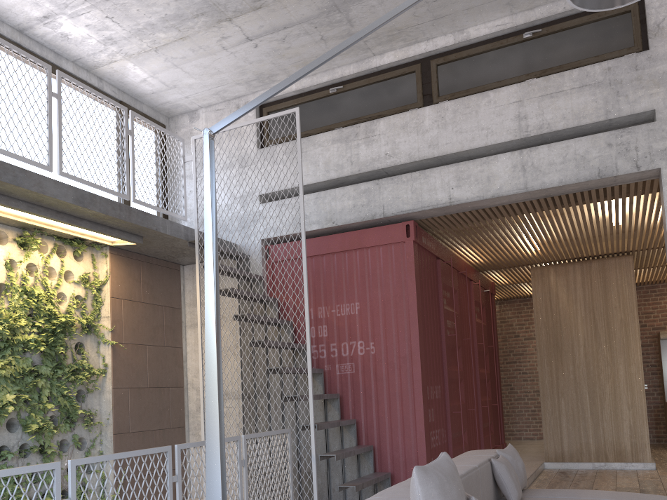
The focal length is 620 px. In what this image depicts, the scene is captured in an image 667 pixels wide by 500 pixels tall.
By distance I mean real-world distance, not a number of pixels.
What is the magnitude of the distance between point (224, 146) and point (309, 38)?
1831 mm

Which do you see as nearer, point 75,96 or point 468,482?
point 468,482

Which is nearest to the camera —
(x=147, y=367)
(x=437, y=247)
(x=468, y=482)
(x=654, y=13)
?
(x=468, y=482)

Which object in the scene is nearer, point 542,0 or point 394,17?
point 394,17

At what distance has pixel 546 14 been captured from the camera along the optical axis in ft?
21.9

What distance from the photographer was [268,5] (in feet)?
21.1

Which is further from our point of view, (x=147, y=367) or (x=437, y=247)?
(x=437, y=247)

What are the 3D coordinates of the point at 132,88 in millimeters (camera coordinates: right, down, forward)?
(-2435, -1928, 7795)

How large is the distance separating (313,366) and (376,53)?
3.63 m

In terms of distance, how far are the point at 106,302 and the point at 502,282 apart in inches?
297

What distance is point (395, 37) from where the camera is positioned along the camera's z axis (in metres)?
7.09

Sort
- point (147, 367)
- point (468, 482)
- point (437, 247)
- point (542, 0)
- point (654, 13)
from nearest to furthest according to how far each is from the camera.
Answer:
point (468, 482), point (654, 13), point (542, 0), point (147, 367), point (437, 247)

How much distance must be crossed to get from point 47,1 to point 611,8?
518 cm

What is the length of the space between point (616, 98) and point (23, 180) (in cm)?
538

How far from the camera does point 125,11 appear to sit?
639cm

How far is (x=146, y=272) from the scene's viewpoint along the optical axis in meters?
7.37

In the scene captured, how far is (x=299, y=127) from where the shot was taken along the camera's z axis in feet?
21.3

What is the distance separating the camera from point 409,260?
687cm

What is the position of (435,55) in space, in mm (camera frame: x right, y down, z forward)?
(1117, -2111, 7205)

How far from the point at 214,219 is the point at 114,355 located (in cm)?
405

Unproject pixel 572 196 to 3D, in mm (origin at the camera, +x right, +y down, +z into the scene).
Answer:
(2490, -545, 6607)

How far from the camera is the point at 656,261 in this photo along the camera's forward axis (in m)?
10.4

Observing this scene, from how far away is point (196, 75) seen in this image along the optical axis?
24.9ft
